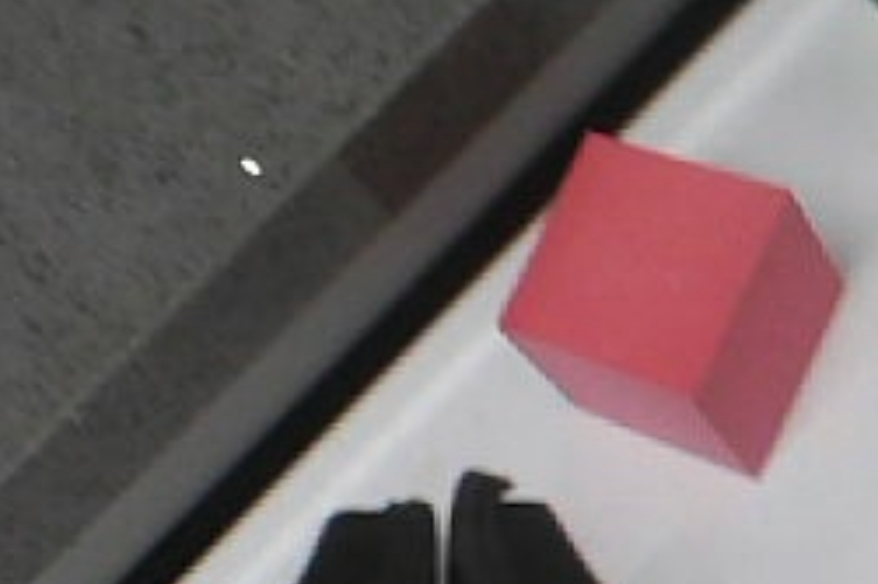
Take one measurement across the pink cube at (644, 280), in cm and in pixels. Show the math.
Actual span: about 7.8 cm
Opposite edges: (542, 235), (810, 355)
Span in the image = sqrt((810 - 542)^2 + (355 - 235)^2) = 294 px
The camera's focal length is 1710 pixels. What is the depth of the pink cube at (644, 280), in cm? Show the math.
Distance from the camera = focal length * actual span / span in the image = 1710 * 7.8 / 294 = 45.4 cm
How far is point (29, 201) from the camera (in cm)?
49.1
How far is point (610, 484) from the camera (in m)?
0.481
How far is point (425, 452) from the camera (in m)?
0.513
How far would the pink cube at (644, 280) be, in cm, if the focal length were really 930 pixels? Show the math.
Distance from the camera = focal length * actual span / span in the image = 930 * 7.8 / 294 = 24.7 cm
